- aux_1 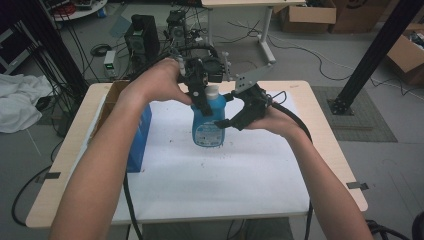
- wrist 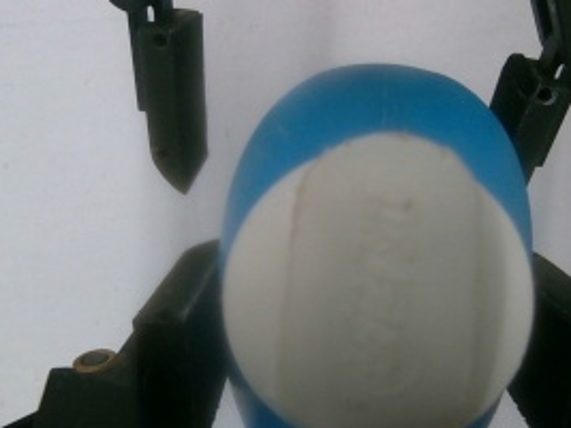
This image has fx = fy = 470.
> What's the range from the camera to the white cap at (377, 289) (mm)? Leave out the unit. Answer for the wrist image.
65
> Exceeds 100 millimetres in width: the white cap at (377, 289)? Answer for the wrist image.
no
